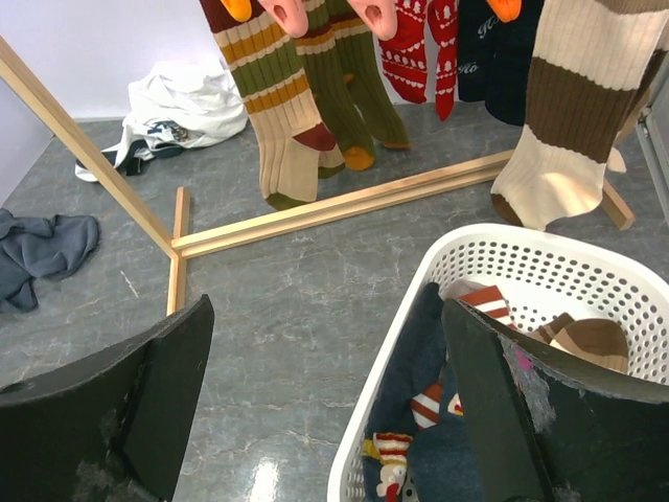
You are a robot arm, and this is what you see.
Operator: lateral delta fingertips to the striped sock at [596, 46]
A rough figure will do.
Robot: The sideways correction needed to align the end effector with the striped sock at [596, 46] is 160 mm right.
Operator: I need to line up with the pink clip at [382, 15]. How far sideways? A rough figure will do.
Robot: Lining my fingers up with the pink clip at [382, 15] takes a sideways move of 30 mm right.
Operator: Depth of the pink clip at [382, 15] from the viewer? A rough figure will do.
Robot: From the viewpoint of this photo, the pink clip at [382, 15] is 217 mm away.
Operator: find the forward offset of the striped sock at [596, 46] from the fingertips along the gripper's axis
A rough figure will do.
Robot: The approach-axis offset between the TCP and the striped sock at [596, 46] is 167 mm.
